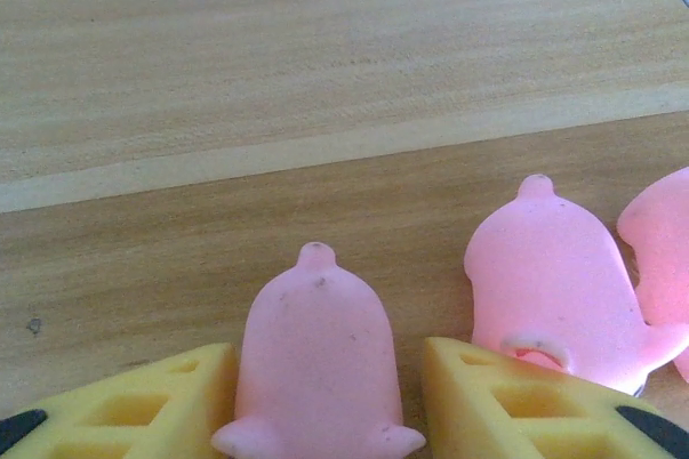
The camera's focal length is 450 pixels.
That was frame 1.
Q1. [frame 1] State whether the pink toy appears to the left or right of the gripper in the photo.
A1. right

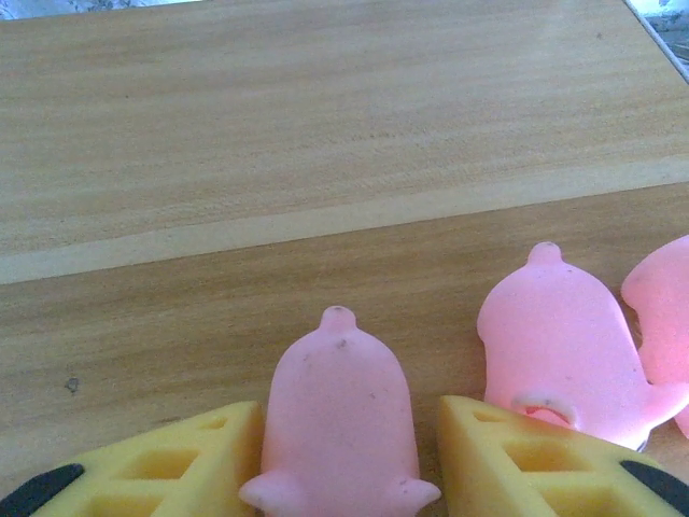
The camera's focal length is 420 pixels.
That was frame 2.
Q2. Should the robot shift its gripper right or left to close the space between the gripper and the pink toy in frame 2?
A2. right

